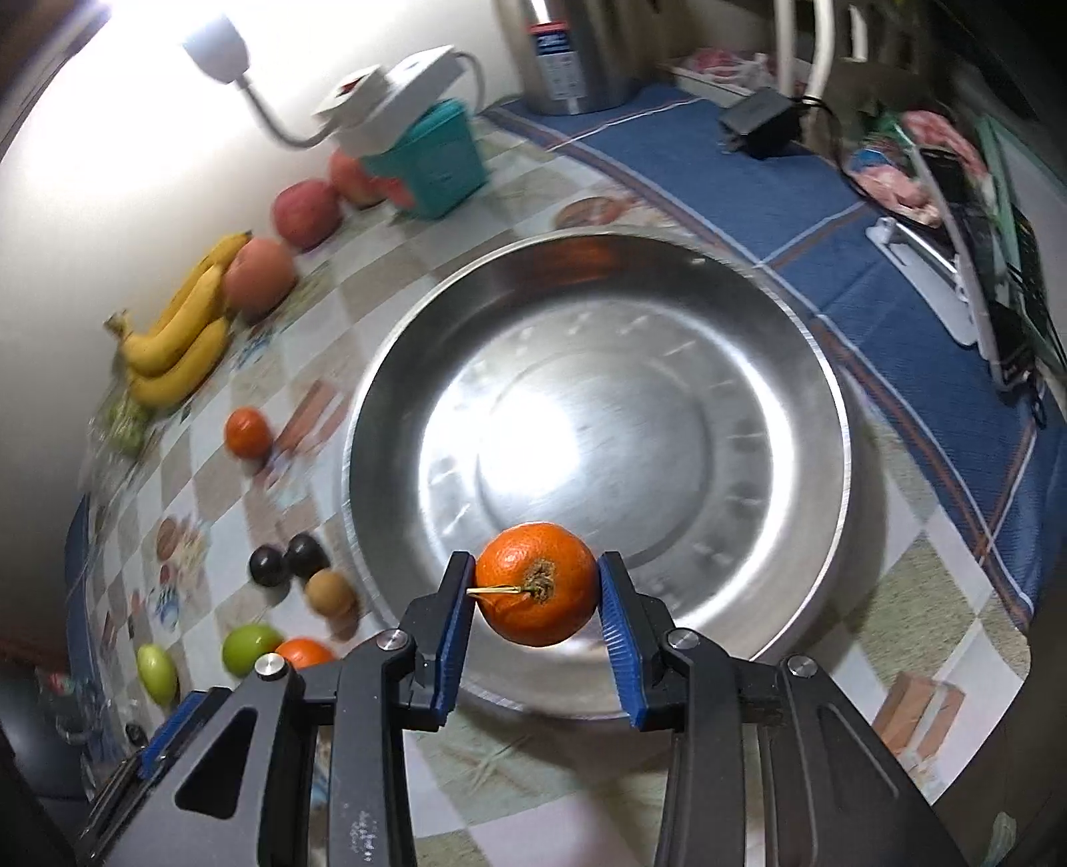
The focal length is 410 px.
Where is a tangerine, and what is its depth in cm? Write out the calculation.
Position in the image: (546, 561)
Edges: (477, 595), (598, 574)
Size in pixels = √((598 − 477)² + (595 − 574)²) = 123 px
True size ≈ 3.3 cm
Distance = focal length × true size / size in pixels = 410 × 3.3 / 123 = 11.0 cm
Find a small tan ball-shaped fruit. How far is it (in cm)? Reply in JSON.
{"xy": [327, 591], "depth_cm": 17.7}
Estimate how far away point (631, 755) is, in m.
0.137
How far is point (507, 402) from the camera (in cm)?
21.0
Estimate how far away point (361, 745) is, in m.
0.047
